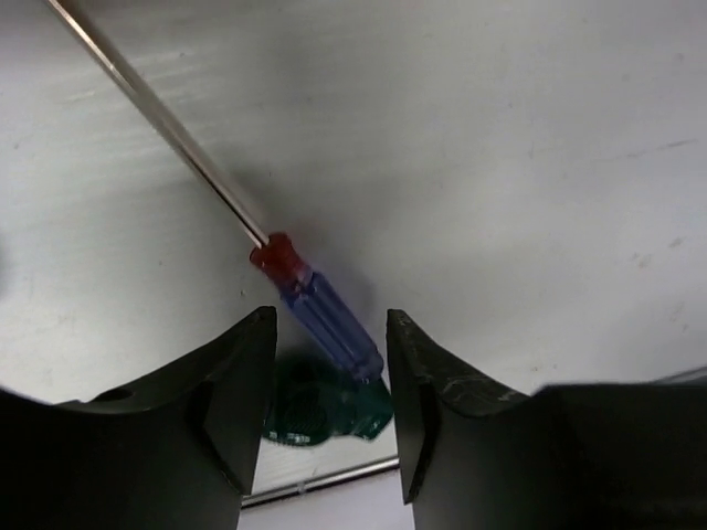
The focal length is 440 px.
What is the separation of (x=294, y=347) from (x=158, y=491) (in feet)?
0.369

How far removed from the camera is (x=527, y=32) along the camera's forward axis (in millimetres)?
127

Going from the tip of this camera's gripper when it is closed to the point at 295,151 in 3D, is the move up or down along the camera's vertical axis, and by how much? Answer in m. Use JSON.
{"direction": "up", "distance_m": 0.053}

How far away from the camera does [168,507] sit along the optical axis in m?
0.070

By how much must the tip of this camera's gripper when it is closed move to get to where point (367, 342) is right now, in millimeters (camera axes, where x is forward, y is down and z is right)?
(19, 12, 14)

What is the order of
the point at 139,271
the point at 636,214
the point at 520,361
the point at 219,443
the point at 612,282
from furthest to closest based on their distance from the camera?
1. the point at 520,361
2. the point at 612,282
3. the point at 636,214
4. the point at 139,271
5. the point at 219,443

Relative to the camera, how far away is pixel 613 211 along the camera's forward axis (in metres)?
0.175

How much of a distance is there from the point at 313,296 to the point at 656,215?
0.149 meters

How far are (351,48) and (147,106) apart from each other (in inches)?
2.28

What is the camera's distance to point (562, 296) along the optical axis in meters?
0.198

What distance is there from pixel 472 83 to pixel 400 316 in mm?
75

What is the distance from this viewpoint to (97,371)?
0.538 feet

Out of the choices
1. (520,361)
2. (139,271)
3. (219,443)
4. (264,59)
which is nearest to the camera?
(219,443)

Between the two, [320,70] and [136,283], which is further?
[136,283]

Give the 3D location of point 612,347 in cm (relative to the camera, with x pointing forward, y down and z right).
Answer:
(22.9, 4.2, 14.3)

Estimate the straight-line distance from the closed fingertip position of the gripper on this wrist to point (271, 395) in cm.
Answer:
3.9

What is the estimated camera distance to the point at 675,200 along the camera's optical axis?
179 mm

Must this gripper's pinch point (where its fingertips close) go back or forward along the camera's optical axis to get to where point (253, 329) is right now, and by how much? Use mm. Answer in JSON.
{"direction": "back", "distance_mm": 29}

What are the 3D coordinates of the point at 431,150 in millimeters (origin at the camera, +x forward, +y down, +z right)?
(142, -39, 28)

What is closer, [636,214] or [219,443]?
[219,443]

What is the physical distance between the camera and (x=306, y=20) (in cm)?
11.3

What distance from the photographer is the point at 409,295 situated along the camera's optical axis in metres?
0.177

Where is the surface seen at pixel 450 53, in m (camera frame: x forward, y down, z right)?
(0.126, -0.063, 0.031)

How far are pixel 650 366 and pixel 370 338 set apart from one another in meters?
0.186

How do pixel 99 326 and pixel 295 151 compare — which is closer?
pixel 295 151

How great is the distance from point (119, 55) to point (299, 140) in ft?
0.167

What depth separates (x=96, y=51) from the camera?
0.106 meters
